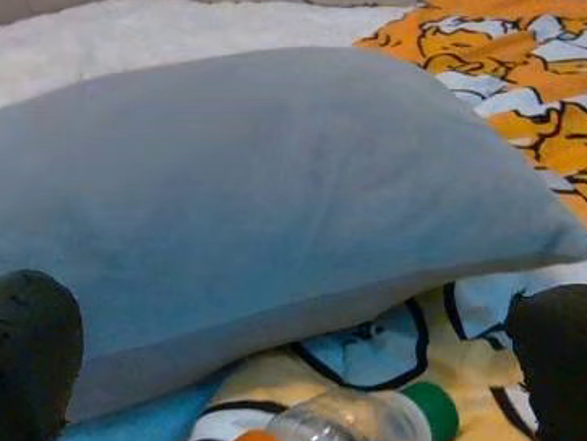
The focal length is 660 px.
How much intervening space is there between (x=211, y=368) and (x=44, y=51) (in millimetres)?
896

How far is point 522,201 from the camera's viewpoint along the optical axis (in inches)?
11.99

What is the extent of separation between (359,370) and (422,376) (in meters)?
0.03

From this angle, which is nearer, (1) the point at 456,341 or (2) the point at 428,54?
(1) the point at 456,341

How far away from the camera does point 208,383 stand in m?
0.34

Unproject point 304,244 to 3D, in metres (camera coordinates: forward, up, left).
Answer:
(0.284, -0.011, -0.004)

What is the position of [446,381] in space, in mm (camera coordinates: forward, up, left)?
(312, -75, -71)

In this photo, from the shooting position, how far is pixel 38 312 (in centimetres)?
8.7

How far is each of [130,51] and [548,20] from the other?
61.1 centimetres

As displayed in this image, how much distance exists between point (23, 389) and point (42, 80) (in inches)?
36.55

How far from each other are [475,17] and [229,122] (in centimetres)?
82.1

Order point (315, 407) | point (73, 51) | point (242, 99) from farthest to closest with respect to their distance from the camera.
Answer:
point (73, 51) > point (242, 99) > point (315, 407)

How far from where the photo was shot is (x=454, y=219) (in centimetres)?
29.7

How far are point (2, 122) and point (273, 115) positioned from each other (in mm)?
130

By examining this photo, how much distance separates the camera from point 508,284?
0.38 metres

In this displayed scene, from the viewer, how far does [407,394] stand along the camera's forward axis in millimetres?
284

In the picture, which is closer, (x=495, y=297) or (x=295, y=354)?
(x=295, y=354)

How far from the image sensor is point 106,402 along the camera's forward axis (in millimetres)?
297

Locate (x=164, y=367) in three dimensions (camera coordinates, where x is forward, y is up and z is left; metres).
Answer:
(0.290, -0.065, 0.057)

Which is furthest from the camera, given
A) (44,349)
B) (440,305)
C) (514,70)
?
(514,70)

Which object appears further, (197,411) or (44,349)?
(197,411)

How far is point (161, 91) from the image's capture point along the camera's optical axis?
0.32 metres

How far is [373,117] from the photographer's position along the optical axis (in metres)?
0.31
